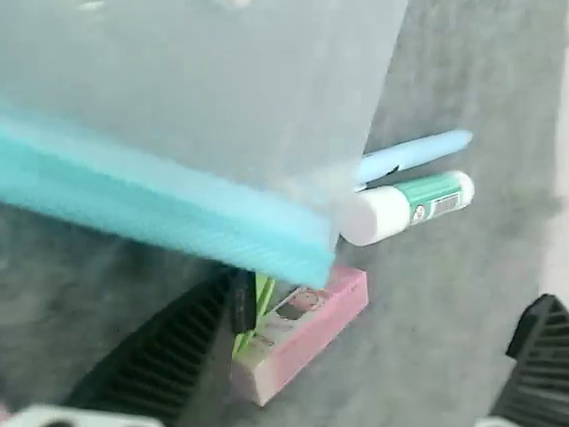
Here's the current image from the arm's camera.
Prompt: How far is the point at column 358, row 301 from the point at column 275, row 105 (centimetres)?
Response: I get 7.6 cm.

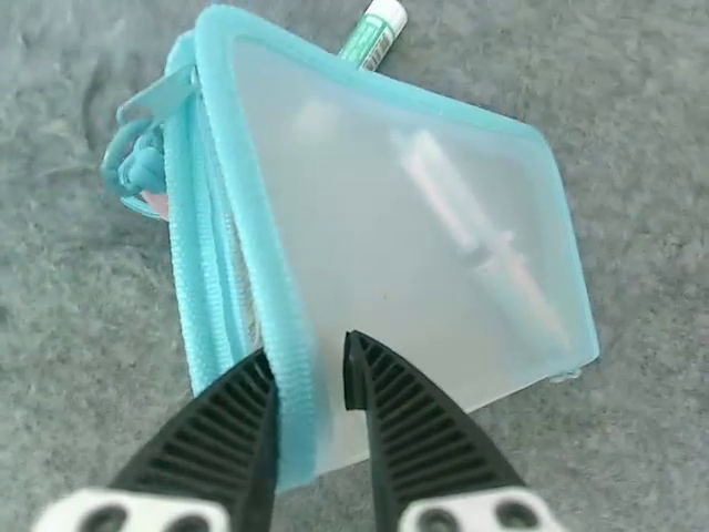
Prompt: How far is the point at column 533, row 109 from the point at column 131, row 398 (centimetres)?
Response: I get 24.5 cm.

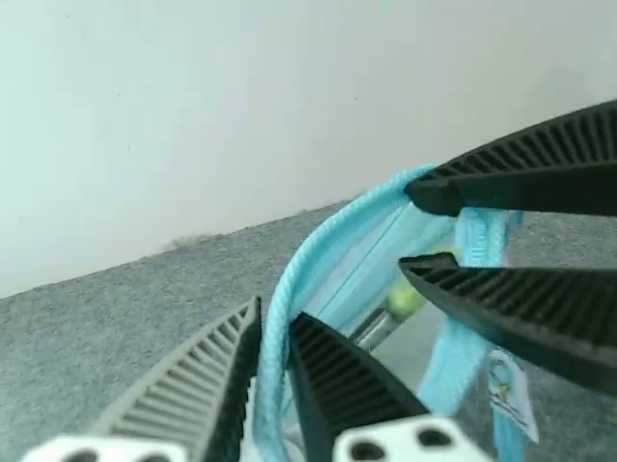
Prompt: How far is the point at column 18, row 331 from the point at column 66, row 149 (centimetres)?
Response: I get 16.9 cm.

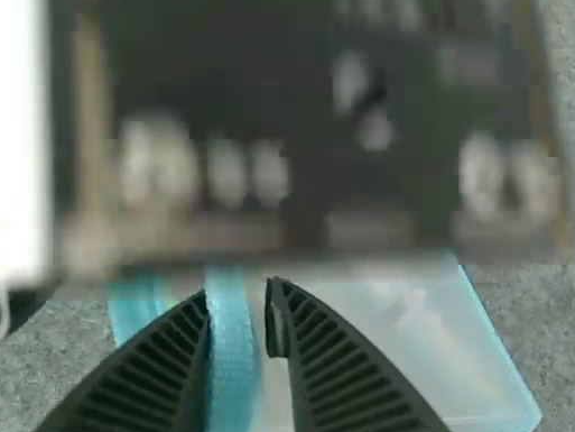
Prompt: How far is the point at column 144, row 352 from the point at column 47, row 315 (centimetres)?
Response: I get 16.1 cm.

